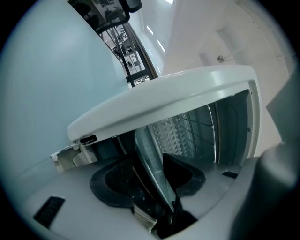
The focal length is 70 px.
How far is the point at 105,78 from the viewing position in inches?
8.35

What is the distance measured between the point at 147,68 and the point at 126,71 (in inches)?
8.36

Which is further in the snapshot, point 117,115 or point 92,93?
point 92,93

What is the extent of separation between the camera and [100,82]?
0.575ft

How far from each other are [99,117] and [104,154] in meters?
0.090

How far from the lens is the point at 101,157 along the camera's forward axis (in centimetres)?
9.9

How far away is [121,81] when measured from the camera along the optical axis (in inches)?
14.94

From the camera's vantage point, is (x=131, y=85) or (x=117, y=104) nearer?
(x=117, y=104)

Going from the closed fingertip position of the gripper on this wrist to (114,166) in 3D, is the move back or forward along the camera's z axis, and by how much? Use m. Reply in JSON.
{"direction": "back", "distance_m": 0.053}

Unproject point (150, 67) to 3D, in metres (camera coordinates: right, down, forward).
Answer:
(0.009, -0.475, 0.555)

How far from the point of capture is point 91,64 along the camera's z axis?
142 millimetres

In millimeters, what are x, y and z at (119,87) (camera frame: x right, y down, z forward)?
(-148, -165, 317)

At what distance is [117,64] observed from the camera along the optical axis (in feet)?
1.266

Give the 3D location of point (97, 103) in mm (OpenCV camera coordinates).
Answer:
(-123, -41, 146)

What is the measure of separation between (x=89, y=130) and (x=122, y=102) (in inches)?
1.49

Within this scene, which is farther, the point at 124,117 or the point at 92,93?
the point at 92,93

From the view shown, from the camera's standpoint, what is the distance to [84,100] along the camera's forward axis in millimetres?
109

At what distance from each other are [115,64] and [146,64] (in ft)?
1.050

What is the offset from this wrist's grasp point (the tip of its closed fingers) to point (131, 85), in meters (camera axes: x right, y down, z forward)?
(-0.178, -0.379, 0.504)

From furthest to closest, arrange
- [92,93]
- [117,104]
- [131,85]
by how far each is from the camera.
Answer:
[131,85], [92,93], [117,104]

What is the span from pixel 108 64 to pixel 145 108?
37.4 cm

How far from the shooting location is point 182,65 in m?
2.934

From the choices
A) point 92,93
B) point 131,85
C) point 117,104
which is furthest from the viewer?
point 131,85

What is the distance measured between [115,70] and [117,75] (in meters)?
0.032

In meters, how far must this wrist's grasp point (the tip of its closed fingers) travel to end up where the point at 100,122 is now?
0.094

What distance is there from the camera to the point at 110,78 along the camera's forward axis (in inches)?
9.74
